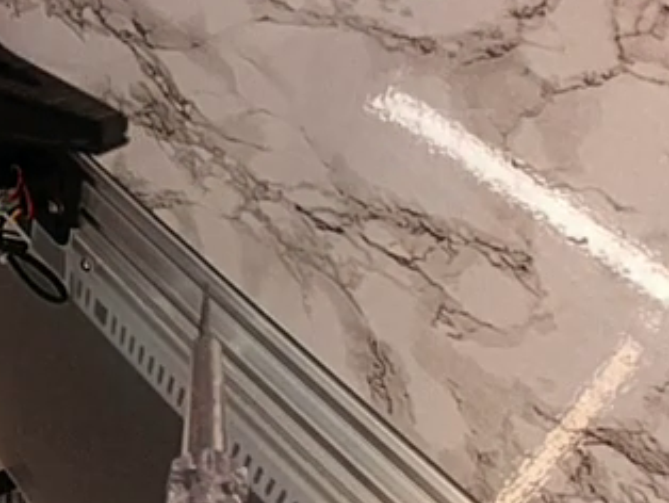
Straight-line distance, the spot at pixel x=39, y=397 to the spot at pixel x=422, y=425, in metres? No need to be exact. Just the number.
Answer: 0.44
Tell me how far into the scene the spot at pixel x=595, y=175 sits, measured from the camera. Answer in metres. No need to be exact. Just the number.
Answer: 0.26
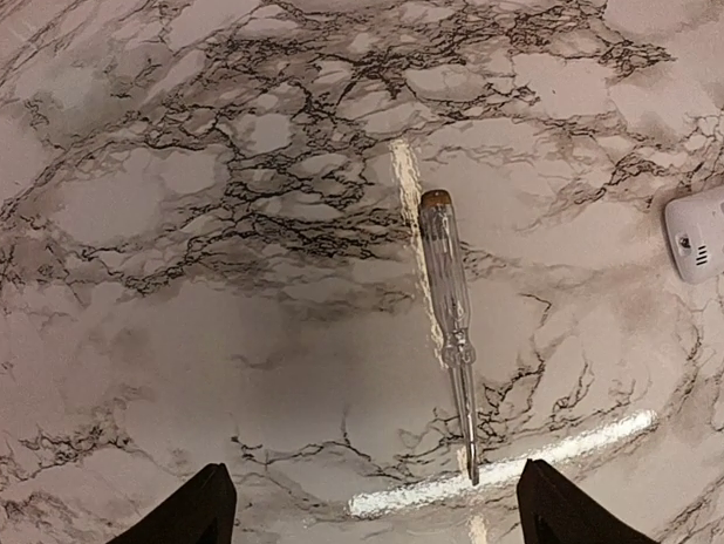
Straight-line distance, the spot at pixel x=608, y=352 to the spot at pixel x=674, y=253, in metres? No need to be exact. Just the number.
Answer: 0.06
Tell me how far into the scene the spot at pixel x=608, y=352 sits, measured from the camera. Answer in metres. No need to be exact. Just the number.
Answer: 0.16
